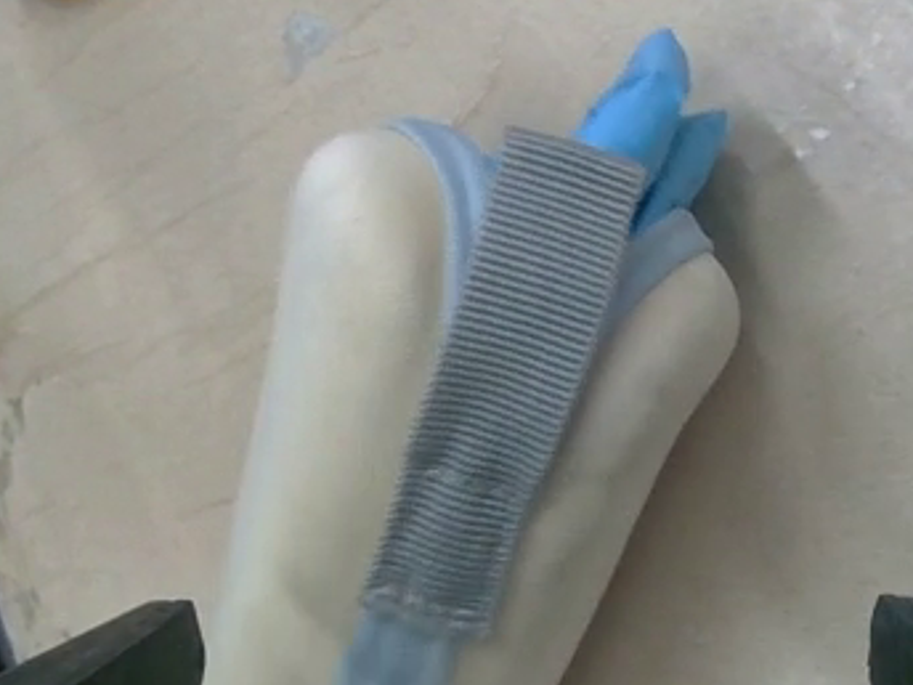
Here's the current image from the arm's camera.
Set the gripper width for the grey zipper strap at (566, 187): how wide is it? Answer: Probably around 2.0 centimeters.
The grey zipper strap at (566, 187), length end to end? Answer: Best guess, 7.2 centimeters.
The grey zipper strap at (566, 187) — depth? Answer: Its depth is about 16.3 centimeters.
